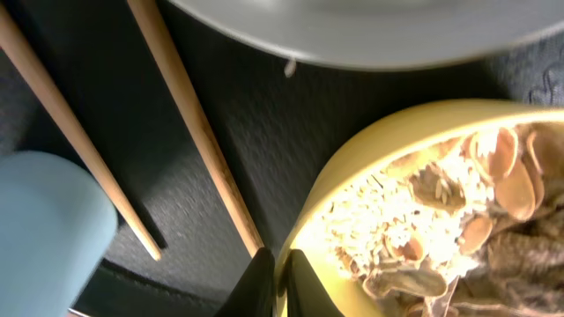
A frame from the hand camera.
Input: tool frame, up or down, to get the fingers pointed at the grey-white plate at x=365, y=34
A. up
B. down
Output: A.
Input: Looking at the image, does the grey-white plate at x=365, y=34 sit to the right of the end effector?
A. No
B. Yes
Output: B.
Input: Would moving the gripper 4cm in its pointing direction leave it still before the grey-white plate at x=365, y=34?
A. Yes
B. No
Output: B.
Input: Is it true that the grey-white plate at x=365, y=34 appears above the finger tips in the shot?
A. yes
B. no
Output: A.
